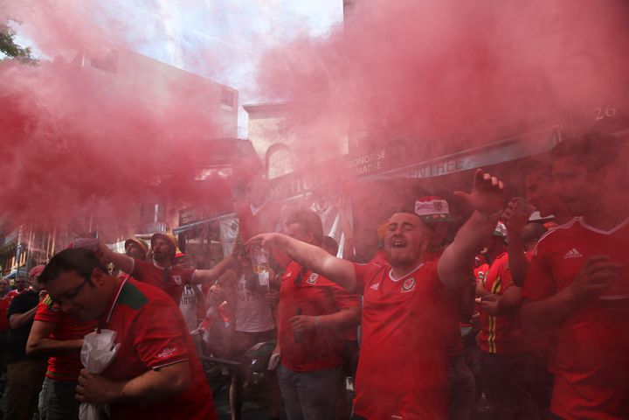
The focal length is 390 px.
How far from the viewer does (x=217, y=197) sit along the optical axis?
4816 mm

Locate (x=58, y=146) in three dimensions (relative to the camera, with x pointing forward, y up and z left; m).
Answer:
(3.69, 0.59, 2.39)

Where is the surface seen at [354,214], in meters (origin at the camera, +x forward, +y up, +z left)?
(4.46, -0.05, -0.45)

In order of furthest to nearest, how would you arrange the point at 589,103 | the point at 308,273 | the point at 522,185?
the point at 522,185 > the point at 308,273 > the point at 589,103

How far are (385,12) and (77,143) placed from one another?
3.03 metres

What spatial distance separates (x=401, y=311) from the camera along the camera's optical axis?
2.12 m

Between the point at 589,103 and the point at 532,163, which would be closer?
the point at 589,103

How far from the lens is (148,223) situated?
534 centimetres

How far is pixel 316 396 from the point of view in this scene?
282 centimetres

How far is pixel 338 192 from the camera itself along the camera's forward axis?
423 centimetres

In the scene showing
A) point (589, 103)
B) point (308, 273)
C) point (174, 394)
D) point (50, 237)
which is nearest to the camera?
point (174, 394)

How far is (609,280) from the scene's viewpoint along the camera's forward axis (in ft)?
5.53

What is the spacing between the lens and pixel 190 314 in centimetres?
539

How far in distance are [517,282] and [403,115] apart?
151cm

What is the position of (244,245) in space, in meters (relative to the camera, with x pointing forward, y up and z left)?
(3.57, -0.32, 0.64)

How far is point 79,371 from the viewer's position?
3.17 m

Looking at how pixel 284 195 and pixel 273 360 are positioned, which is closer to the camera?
pixel 273 360

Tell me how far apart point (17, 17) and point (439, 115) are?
3.49 meters

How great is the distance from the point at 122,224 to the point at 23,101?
1655 millimetres

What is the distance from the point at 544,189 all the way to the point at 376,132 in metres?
1.46

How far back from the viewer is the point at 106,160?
153 inches

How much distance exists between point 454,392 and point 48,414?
321 cm

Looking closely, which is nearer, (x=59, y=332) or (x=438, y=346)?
(x=438, y=346)
